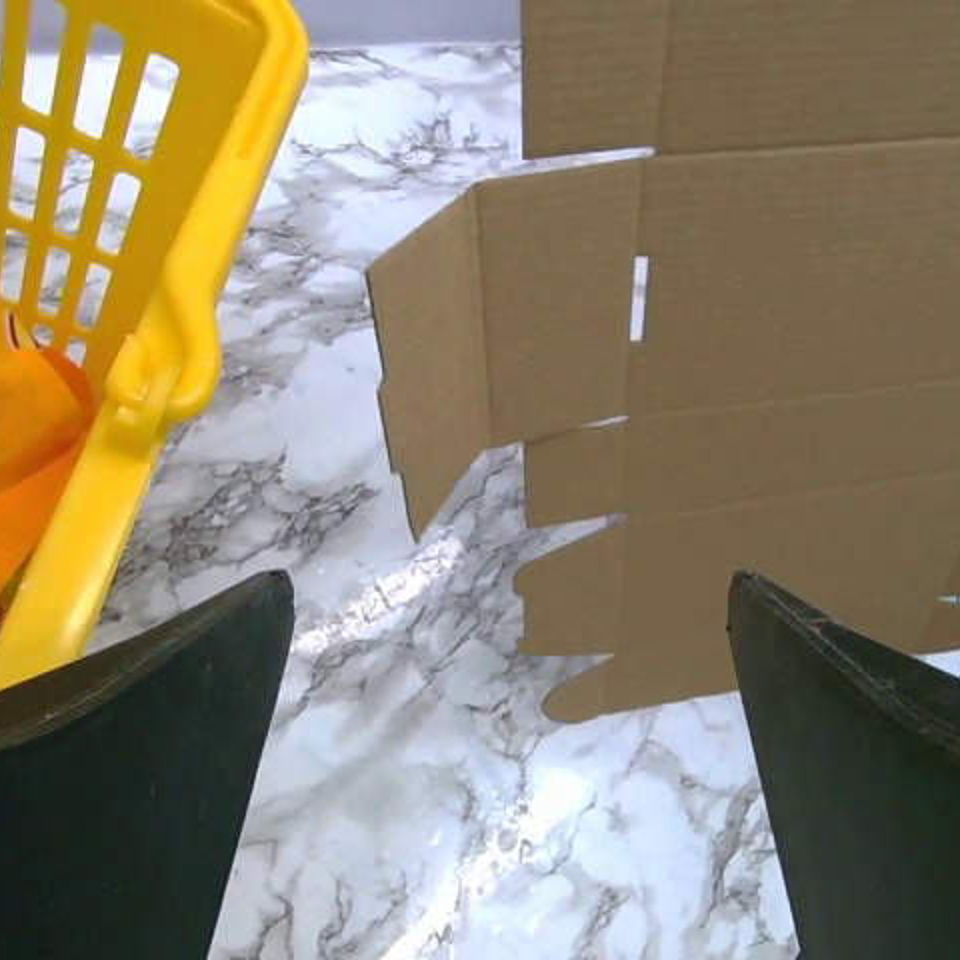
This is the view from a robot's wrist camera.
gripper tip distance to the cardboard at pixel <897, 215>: 18 centimetres
